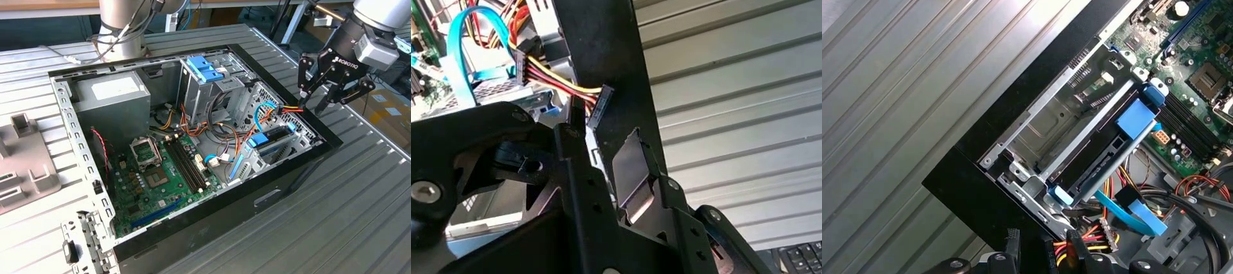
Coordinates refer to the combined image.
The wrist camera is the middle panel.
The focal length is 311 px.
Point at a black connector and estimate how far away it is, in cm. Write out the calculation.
Pixel: (600, 107)
Edges: (590, 128), (609, 86)
Apparent size = sqrt((609 - 590)**2 + (128 - 86)**2) = 46 px
Actual size ~ 2.3 cm
Distance = focal length * actual size / apparent size = 311 * 2.3 / 46 = 15.5 cm
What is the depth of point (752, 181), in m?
0.395
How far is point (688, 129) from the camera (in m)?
0.362
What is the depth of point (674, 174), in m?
0.395
